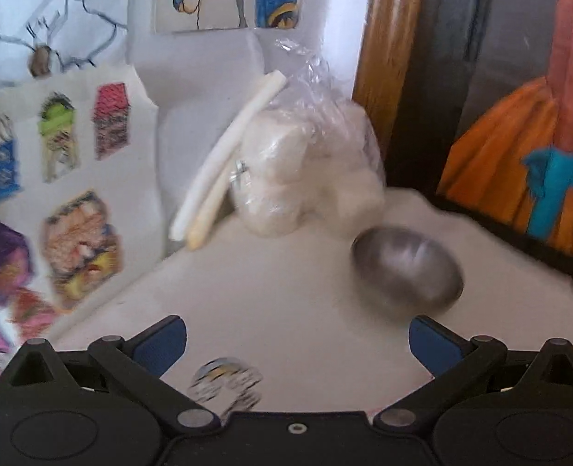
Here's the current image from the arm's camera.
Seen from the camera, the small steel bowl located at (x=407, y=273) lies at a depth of 14.4 in.
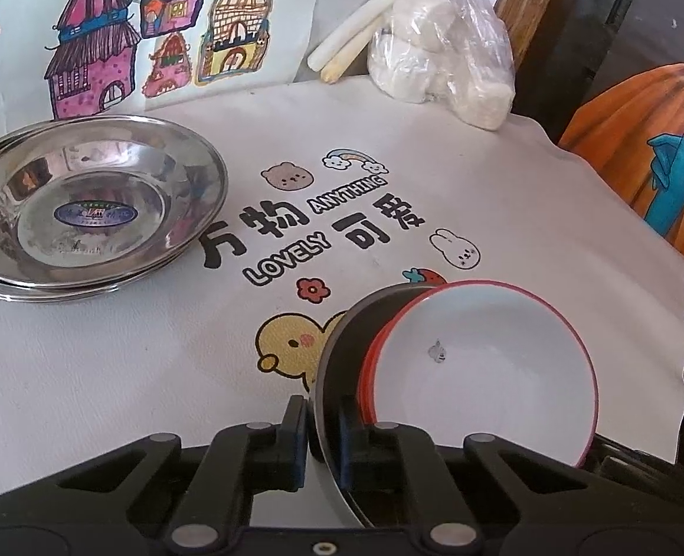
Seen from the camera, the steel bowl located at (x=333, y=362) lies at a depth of 5.7 in.
